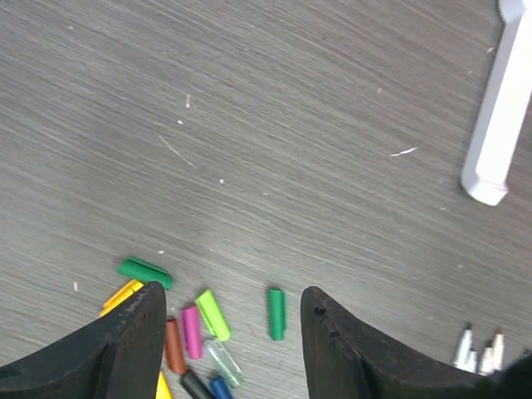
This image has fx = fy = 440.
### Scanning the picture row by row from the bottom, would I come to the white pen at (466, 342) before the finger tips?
yes

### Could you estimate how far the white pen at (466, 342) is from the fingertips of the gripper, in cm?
31.6 centimetres

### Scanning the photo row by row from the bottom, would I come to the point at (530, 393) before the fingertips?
yes

